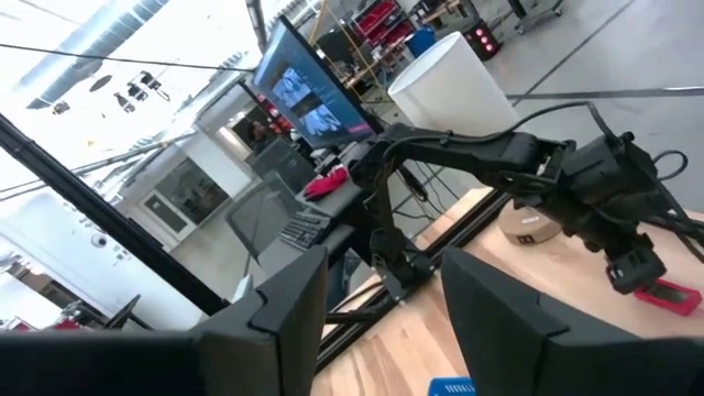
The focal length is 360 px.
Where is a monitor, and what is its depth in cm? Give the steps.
Position in the image: (294, 78)
Edge pixels: (267, 48), (349, 141)
Span in pixels = √((349 − 267)² + (141 − 48)²) = 124 px
Physical span ≈ 40.6 cm
Depth = focal length × physical span / span in pixels = 360 × 40.6 / 124 = 117.9 cm
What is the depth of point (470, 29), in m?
4.751
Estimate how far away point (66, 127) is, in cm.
401.2
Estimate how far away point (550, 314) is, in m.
0.065
